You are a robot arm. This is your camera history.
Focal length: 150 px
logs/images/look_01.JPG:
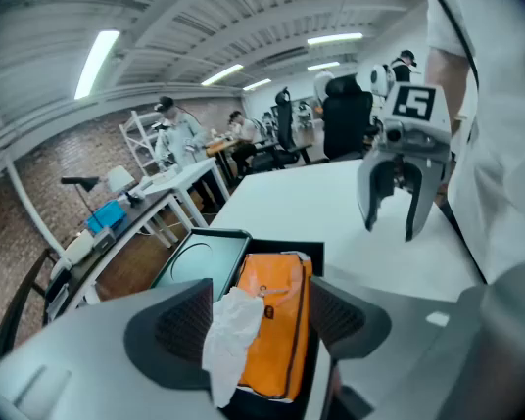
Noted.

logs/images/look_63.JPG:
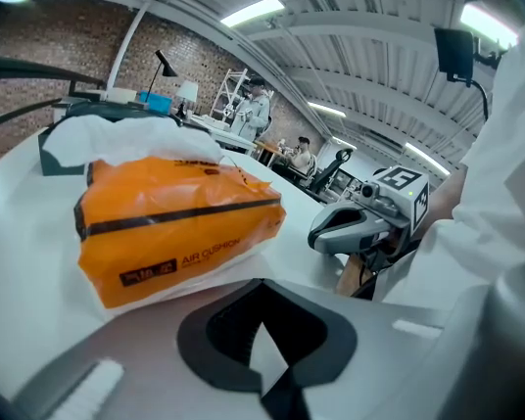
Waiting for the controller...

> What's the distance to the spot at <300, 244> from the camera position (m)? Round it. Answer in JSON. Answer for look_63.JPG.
{"value_m": 0.24}
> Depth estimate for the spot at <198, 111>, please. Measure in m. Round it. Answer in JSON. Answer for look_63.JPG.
{"value_m": 2.89}
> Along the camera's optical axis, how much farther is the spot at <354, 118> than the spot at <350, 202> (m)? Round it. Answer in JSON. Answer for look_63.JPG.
{"value_m": 3.38}
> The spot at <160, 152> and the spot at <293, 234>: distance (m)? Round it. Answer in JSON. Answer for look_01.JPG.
{"value_m": 1.78}
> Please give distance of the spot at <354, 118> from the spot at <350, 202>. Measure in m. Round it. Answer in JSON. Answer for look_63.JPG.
{"value_m": 5.09}
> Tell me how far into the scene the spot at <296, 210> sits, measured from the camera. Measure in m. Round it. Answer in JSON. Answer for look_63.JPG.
{"value_m": 0.36}
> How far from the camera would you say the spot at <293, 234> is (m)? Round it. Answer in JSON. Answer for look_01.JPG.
{"value_m": 0.31}
